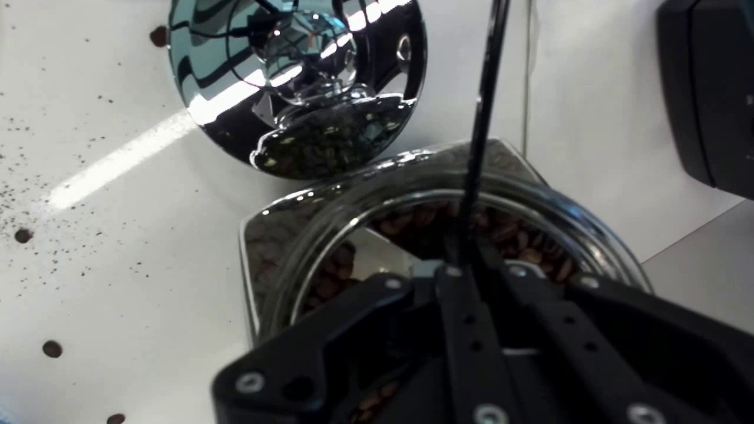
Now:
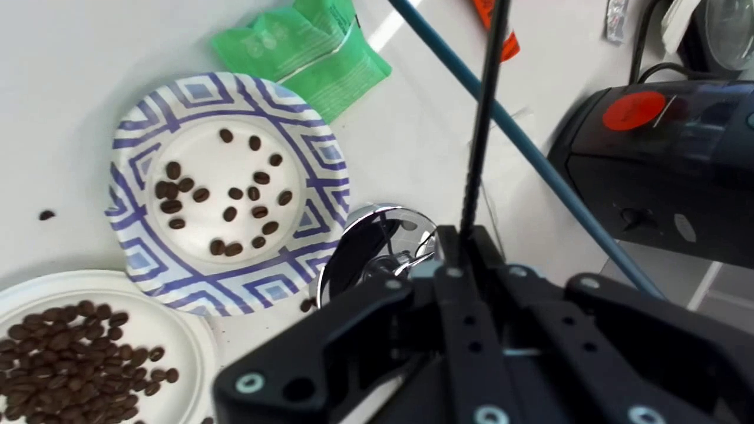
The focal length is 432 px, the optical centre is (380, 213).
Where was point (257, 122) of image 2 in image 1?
out of view
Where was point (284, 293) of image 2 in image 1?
out of view
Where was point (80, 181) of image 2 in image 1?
out of view
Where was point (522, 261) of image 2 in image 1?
[553, 159]
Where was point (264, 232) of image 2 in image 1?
out of view
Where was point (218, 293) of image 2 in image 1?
out of view
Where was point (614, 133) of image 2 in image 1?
out of view
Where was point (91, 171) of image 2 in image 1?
out of view
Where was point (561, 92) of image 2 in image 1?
out of view
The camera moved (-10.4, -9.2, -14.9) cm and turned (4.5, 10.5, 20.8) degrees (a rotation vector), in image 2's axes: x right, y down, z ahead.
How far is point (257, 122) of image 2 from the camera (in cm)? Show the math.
In image 1: out of view, so can't triangulate
Depth by eye ≈ 28.9 cm
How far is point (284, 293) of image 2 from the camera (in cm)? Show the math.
In image 1: out of view, so can't triangulate
Depth by eye ≈ 28.9 cm
